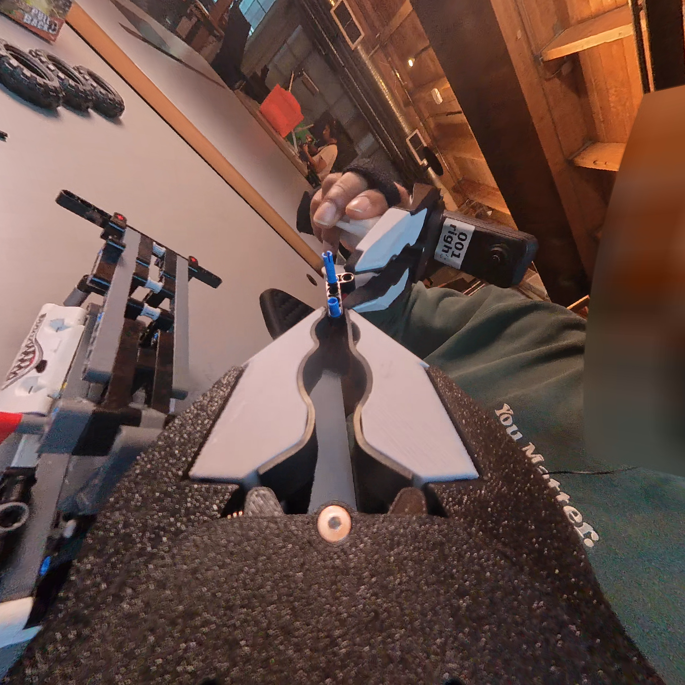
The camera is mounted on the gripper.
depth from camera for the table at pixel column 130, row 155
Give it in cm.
37.1 cm.
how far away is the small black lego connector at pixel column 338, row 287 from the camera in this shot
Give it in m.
0.148 m.
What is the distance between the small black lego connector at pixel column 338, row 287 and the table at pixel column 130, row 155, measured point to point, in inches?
16.2 in.
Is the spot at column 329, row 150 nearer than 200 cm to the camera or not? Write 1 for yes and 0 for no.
0
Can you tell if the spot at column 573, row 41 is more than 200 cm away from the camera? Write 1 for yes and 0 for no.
1
